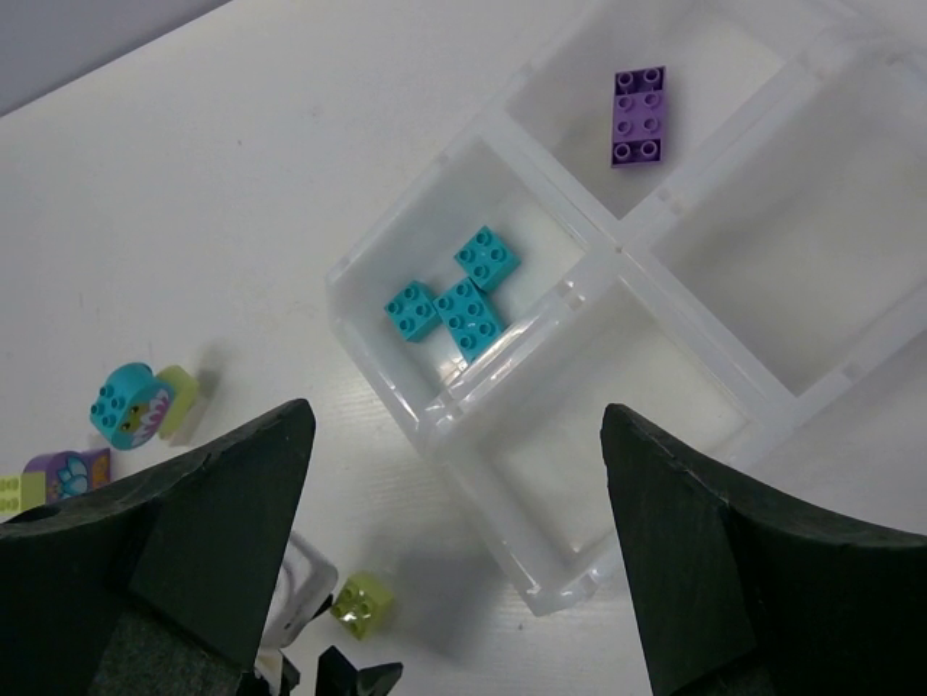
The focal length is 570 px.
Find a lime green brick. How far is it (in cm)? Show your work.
Location: (362, 605)
Edges: (344, 586), (380, 622)
Span in the image = sqrt((380 - 344)^2 + (622 - 586)^2) = 51 px
True span: about 3.5 cm
Depth = focal length * true span / span in the image = 570 * 3.5 / 51 = 39.1 cm
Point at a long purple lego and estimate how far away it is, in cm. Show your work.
Location: (639, 115)
Edges: (613, 117), (664, 117)
Span in the image = 664 - 613 = 51 px
True span: about 3.1 cm
Depth = focal length * true span / span in the image = 570 * 3.1 / 51 = 34.6 cm
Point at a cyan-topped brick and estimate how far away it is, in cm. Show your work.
Location: (484, 257)
Edges: (468, 241), (505, 278)
Span in the image = sqrt((505 - 468)^2 + (278 - 241)^2) = 52 px
True span: about 3.6 cm
Depth = focal length * true span / span in the image = 570 * 3.6 / 52 = 39.5 cm
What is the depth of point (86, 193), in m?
0.58
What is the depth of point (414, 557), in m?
0.40
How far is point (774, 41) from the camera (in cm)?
33.8
